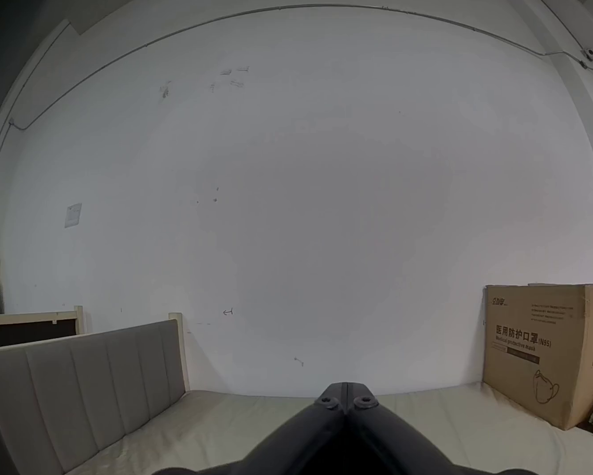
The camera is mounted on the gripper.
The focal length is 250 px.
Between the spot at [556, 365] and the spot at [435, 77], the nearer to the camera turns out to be the spot at [556, 365].
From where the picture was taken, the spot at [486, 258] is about 1.00 m away.
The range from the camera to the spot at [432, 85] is 1.24 m.
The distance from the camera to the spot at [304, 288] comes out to 1.10 m.
